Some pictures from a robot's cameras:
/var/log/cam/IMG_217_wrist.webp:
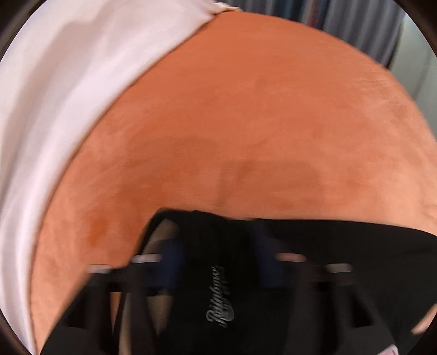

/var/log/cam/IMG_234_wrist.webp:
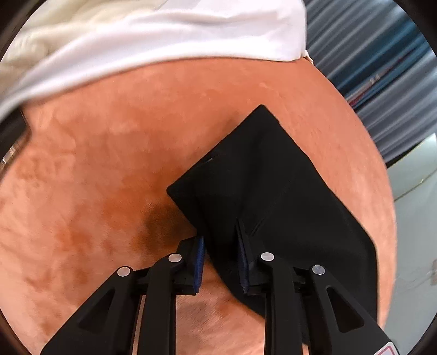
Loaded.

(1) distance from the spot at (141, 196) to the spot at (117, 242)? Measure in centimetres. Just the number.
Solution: 4
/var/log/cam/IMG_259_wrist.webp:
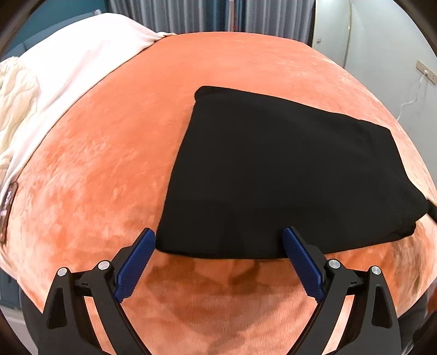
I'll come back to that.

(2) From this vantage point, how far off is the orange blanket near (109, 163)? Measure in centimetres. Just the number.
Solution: 19
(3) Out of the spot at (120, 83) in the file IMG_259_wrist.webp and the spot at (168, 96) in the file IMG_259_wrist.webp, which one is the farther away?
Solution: spot at (120, 83) in the file IMG_259_wrist.webp
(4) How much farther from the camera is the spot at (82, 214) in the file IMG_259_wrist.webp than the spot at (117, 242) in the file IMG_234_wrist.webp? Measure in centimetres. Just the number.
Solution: 5
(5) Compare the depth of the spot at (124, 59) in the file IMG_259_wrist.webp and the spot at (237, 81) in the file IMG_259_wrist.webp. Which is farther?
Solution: spot at (124, 59) in the file IMG_259_wrist.webp
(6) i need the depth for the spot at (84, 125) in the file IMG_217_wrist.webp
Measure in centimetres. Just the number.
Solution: 15
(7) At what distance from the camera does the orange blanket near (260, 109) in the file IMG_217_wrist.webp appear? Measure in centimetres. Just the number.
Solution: 15
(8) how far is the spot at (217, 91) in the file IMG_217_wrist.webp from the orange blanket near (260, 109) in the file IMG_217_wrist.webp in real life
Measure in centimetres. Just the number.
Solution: 5
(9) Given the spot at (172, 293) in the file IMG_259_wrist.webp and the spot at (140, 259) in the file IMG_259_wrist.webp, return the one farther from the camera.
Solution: spot at (172, 293) in the file IMG_259_wrist.webp
